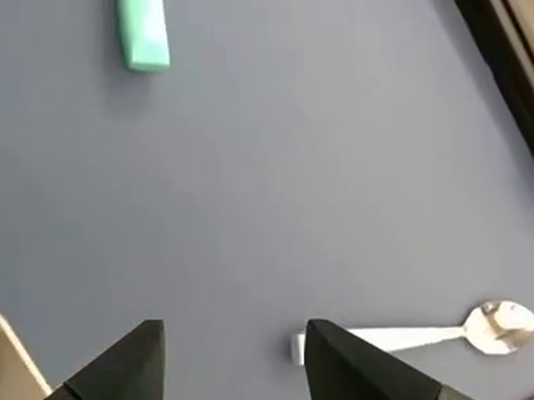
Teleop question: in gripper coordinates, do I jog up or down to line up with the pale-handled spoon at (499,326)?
down
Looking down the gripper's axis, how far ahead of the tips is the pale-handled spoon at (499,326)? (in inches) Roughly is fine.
6 inches
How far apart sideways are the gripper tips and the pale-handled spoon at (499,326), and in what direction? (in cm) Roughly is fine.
right: 15 centimeters
